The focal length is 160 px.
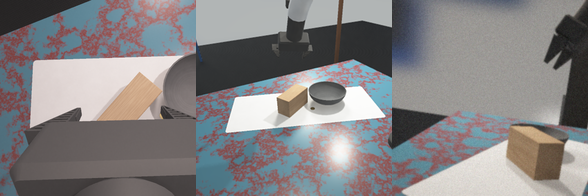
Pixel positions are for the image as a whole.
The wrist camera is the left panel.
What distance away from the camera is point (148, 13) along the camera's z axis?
1.239 feet

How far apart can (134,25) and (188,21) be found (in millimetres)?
133

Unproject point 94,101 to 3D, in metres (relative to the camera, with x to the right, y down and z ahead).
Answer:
(-0.006, 0.008, 0.393)

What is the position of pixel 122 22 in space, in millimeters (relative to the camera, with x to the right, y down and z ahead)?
(66, -193, 393)

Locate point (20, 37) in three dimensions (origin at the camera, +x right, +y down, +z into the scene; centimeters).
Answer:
(-20.4, -16.5, 46.1)

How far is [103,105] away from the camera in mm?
386

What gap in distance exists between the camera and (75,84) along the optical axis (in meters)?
0.409

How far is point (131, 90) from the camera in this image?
29.8 cm

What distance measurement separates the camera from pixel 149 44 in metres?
0.371

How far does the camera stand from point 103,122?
0.297ft

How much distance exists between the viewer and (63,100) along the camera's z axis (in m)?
0.413

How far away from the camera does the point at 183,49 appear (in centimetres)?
34.9

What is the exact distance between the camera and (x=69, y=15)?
0.431 m
